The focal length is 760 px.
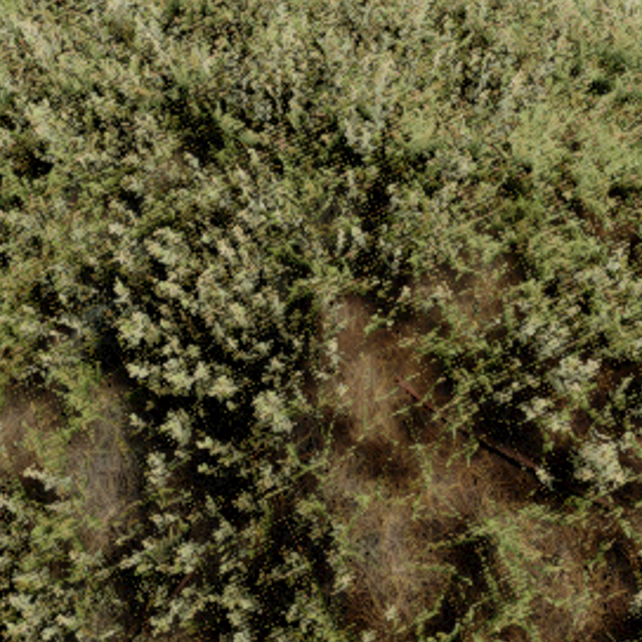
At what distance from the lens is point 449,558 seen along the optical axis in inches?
69.4

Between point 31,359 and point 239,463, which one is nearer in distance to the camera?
point 239,463

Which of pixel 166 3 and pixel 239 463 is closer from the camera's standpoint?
pixel 239 463

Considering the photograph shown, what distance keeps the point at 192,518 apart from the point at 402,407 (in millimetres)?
524

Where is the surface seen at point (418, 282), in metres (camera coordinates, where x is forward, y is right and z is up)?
(1.92, 0.25, 0.11)

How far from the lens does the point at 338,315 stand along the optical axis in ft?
6.28

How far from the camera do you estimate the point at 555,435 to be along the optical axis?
71.5 inches

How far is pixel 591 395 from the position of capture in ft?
6.02

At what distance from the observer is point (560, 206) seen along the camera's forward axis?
187 centimetres

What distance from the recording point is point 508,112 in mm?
1859

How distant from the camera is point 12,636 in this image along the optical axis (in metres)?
1.67

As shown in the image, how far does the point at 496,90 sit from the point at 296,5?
2.27ft

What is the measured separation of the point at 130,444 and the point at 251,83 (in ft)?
3.01

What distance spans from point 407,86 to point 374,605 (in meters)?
1.26

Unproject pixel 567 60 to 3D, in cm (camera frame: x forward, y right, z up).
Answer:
(215, 76, 79)

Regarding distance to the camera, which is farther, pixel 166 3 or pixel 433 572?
pixel 166 3

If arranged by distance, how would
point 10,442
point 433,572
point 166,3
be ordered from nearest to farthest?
point 433,572 < point 10,442 < point 166,3

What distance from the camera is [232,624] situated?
69.5 inches

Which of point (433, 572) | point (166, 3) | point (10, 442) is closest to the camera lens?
point (433, 572)

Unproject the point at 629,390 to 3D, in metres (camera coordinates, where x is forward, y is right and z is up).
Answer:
(1.82, 0.73, -0.15)

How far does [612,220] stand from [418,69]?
0.67m

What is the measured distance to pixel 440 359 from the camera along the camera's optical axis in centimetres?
187

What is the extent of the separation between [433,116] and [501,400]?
2.47ft
